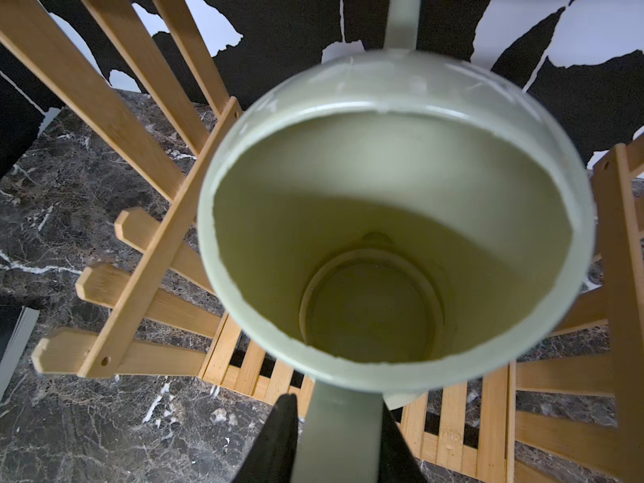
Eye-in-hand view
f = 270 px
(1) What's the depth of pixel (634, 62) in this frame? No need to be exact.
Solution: 25 centimetres, roughly.
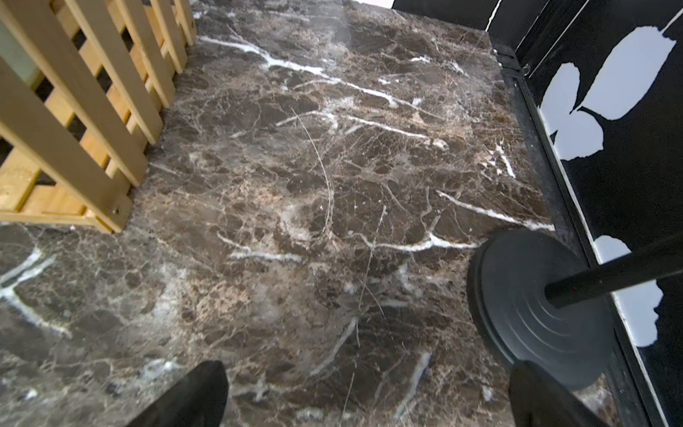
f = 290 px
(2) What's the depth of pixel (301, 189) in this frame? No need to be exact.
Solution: 24 centimetres, roughly.
